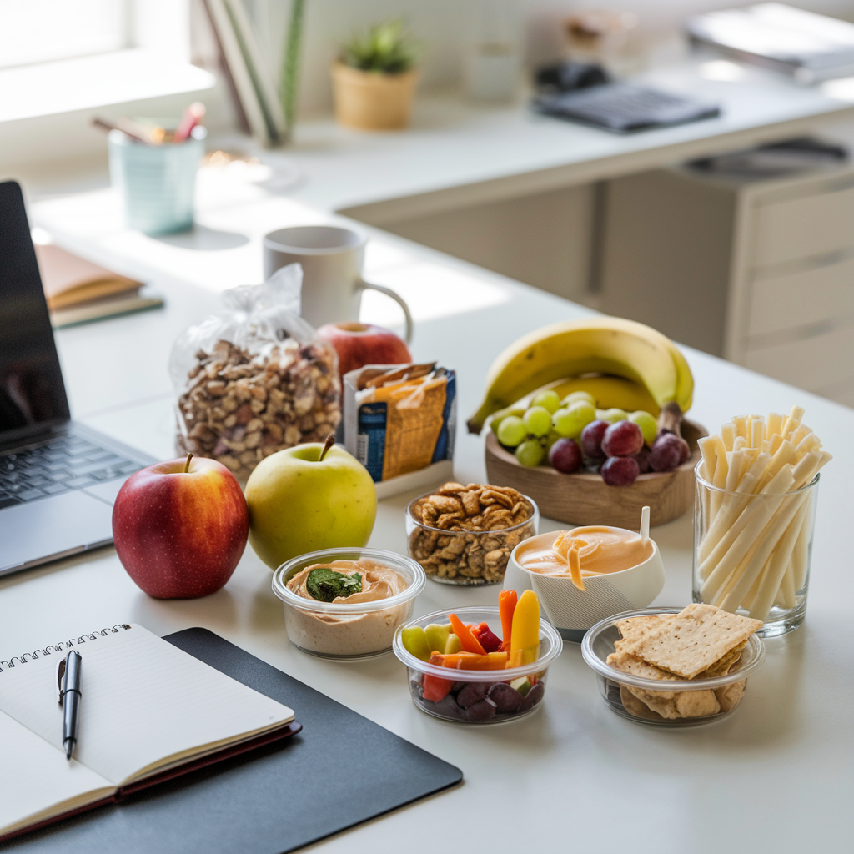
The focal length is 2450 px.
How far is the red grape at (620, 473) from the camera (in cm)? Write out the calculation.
Opposite edges: (600, 472), (639, 471)
Physical size: about 2.4 cm
Size in pixels = sqrt((639 - 600)^2 + (472 - 471)^2) = 39 px
Distance from the camera = focal length * physical size / size in pixels = 2450 * 2.4 / 39 = 150.8 cm
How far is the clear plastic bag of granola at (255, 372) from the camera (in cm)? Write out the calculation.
Opposite edges: (243, 286), (243, 480)
Physical size: about 12.5 cm
Size in pixels = 480 - 286 = 194 px
Distance from the camera = focal length * physical size / size in pixels = 2450 * 12.5 / 194 = 157.9 cm
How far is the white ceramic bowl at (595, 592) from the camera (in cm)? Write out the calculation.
Opposite edges: (503, 581), (664, 581)
Physical size: about 9.1 cm
Size in pixels = 664 - 503 = 161 px
Distance from the camera = focal length * physical size / size in pixels = 2450 * 9.1 / 161 = 138.5 cm
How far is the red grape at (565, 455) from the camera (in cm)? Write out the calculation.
Opposite edges: (565, 437), (565, 473)
Physical size: about 2.2 cm
Size in pixels = 473 - 437 = 36 px
Distance from the camera = focal length * physical size / size in pixels = 2450 * 2.2 / 36 = 149.7 cm
